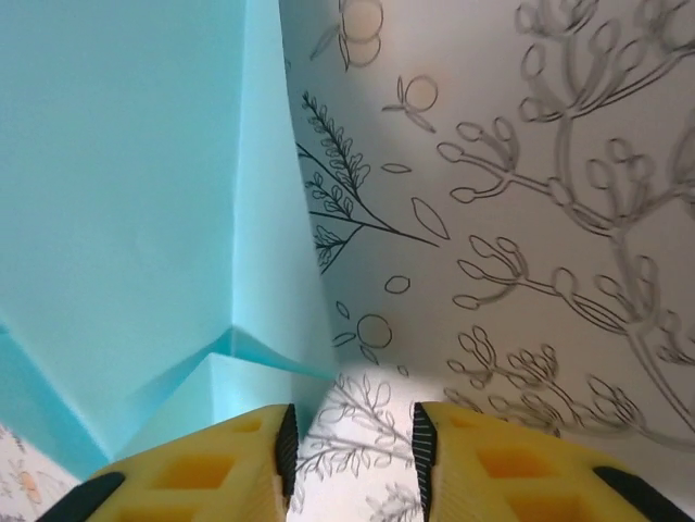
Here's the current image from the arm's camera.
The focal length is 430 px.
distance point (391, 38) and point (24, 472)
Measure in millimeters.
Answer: about 253 millimeters
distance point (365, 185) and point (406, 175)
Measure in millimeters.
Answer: about 10 millimeters
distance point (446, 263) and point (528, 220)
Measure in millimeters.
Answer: about 19 millimeters
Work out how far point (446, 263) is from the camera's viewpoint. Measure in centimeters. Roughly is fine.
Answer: about 9 centimeters
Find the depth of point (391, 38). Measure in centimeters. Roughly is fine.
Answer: about 9 centimeters
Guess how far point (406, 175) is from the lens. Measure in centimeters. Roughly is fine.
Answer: about 9 centimeters
